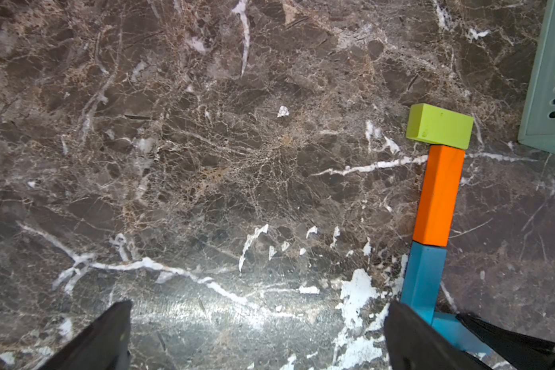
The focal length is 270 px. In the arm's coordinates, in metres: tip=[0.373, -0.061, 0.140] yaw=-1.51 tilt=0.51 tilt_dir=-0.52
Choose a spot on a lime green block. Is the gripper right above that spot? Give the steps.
Lime green block: at (440, 132)
Going straight down, the gripper lands at: (213, 226)
Gap right in the image ≈ 0.207 m
Gap up in the image ≈ 0.073 m
Image right, in the arm's axes = (cos(yaw), sin(yaw)) = (cos(-1.51), sin(-1.51)) = (0.061, -0.998)
Image up, in the arm's axes = (-sin(yaw), cos(yaw)) = (0.998, 0.061)
Move = gap right × image right + gap up × image up = 0.207 × (0.061, -0.998) + 0.073 × (0.998, 0.061) = (0.085, -0.202) m
New position = tip + move = (0.373, -0.061) + (0.085, -0.202) = (0.458, -0.263) m
Distance to move = √(0.085² + (-0.202)²) = 0.219 m
Lined up (within 0.02 m)? 0.219 ≥ 0.02, so no
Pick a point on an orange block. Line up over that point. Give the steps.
Orange block: at (438, 196)
Going straight down, the gripper lands at: (213, 226)
Gap right in the image ≈ 0.209 m
Gap up in the image ≈ 0.016 m
Image right, in the arm's axes = (cos(yaw), sin(yaw)) = (cos(-1.51), sin(-1.51)) = (0.061, -0.998)
Image up, in the arm's axes = (-sin(yaw), cos(yaw)) = (0.998, 0.061)
Move = gap right × image right + gap up × image up = 0.209 × (0.061, -0.998) + 0.016 × (0.998, 0.061) = (0.029, -0.208) m
New position = tip + move = (0.373, -0.061) + (0.029, -0.208) = (0.402, -0.269) m
Distance to move = √(0.029² + (-0.208)²) = 0.210 m
Lined up to begin with (within 0.02 m)? 0.210 ≥ 0.02, so no
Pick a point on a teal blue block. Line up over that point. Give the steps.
Teal blue block: at (424, 278)
Going straight down, the gripper lands at: (213, 226)
Gap right in the image ≈ 0.197 m
Gap up in the image ≈ -0.057 m
Image right, in the arm's axes = (cos(yaw), sin(yaw)) = (cos(-1.51), sin(-1.51)) = (0.061, -0.998)
Image up, in the arm's axes = (-sin(yaw), cos(yaw)) = (0.998, 0.061)
Move = gap right × image right + gap up × image up = 0.197 × (0.061, -0.998) + (-0.057) × (0.998, 0.061) = (-0.045, -0.200) m
New position = tip + move = (0.373, -0.061) + (-0.045, -0.200) = (0.328, -0.261) m
Distance to move = √((-0.045)² + (-0.200)²) = 0.205 m
Lined up to begin with (within 0.02 m)? 0.205 ≥ 0.02, so no
